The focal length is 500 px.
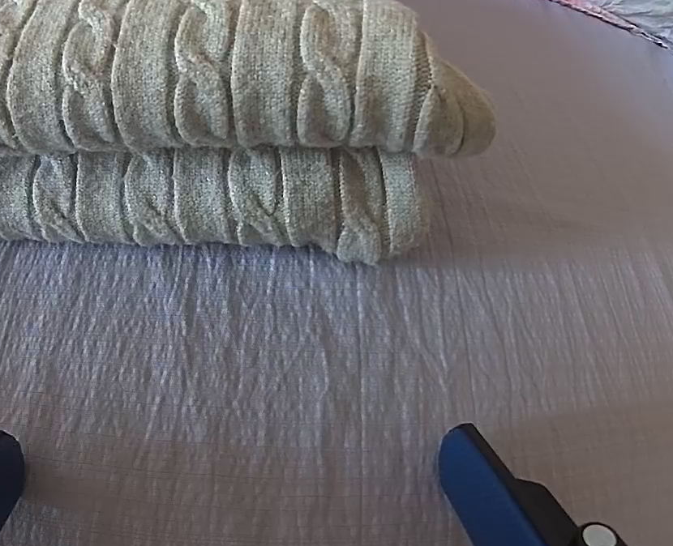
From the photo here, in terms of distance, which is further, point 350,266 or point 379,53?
point 350,266

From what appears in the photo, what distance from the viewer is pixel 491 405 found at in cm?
12.7

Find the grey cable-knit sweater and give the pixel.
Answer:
(121, 107)

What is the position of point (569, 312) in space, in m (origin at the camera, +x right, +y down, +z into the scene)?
(0.078, 0.012, 0.152)

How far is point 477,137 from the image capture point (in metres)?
0.126

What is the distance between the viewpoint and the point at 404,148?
0.402ft

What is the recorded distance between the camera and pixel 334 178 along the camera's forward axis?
5.04 inches

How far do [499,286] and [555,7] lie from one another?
32.1 cm

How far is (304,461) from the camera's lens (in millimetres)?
111

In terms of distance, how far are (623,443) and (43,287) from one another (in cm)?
17.8

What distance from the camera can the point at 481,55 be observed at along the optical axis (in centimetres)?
25.0

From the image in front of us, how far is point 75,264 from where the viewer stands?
13.1 centimetres

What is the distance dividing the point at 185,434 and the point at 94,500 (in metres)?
0.027

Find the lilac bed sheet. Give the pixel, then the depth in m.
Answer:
[250,415], 0.115 m

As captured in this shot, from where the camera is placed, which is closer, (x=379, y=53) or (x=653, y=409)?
(x=379, y=53)

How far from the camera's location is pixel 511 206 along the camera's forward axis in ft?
0.575

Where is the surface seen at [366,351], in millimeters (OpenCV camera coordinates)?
(8, 20, 130)

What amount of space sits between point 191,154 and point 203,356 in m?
0.053

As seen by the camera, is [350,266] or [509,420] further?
[350,266]
